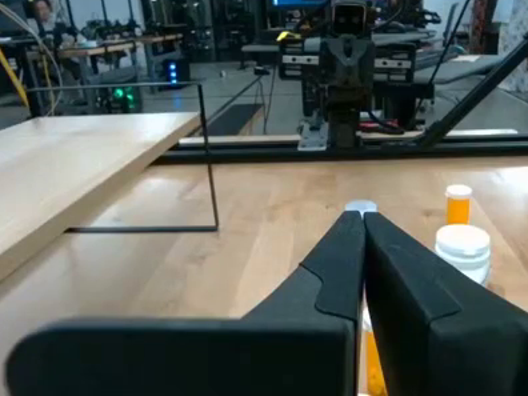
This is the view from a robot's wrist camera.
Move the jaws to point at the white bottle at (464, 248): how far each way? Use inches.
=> 3.7 inches to the right and 4.3 inches down
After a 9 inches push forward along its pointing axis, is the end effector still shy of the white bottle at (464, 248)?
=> Nope
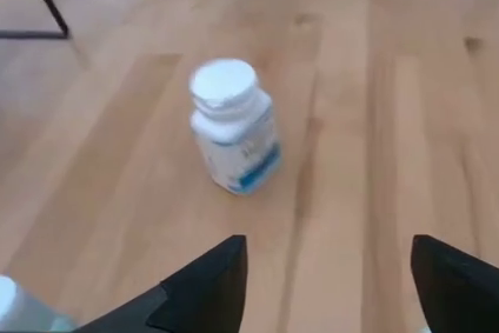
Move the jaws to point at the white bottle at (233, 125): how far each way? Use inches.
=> 1.8 inches to the left and 0.5 inches up
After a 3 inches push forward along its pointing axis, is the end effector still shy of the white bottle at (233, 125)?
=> Yep
